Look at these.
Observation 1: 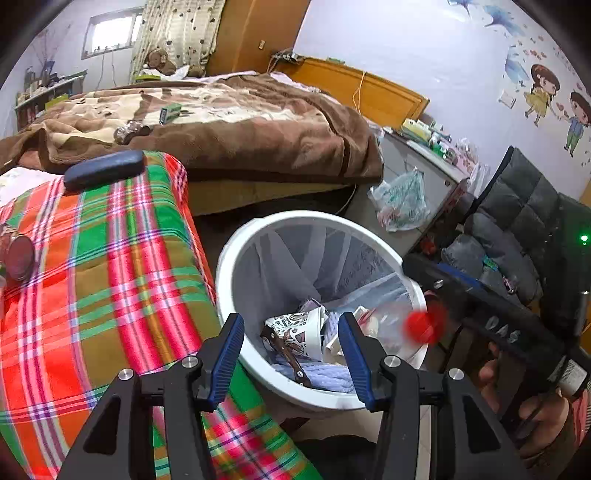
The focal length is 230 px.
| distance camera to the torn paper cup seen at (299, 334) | 26.1 centimeters |
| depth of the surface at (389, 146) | 81.3 centimeters |
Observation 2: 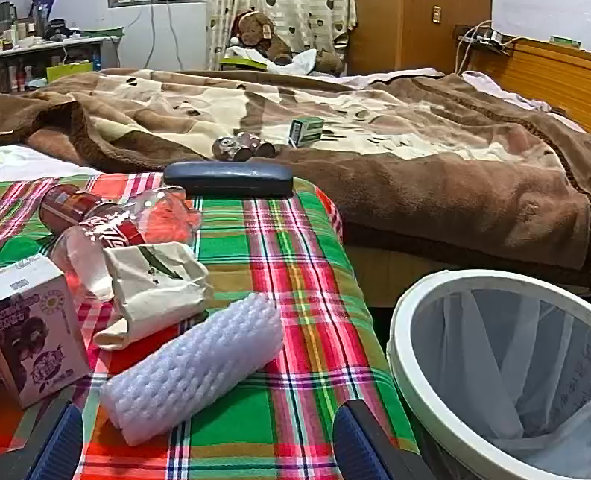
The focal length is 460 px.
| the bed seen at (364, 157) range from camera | 83.3 centimeters |
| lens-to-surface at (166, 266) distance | 28.5 centimeters |
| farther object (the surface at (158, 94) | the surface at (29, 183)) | the surface at (158, 94) |
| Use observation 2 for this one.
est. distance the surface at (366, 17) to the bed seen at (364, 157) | 196.2 centimeters |
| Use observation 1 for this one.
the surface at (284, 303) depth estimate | 35.1 centimeters |
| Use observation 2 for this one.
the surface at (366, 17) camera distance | 240.6 centimeters |
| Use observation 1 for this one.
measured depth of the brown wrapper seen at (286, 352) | 26.2 centimeters |
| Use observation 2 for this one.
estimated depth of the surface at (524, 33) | 182.8 centimeters |
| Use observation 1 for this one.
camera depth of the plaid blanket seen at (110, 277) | 16.0 centimeters |
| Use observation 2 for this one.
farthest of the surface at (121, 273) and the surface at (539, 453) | the surface at (539, 453) |
